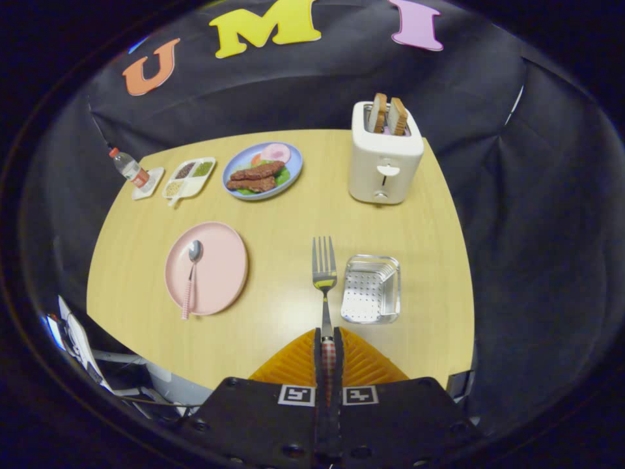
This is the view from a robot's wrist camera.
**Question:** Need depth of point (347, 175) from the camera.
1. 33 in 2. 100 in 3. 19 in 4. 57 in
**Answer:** 3

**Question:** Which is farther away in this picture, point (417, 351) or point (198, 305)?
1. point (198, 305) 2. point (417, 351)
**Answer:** 1

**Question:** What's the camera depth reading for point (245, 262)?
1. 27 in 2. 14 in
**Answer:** 2

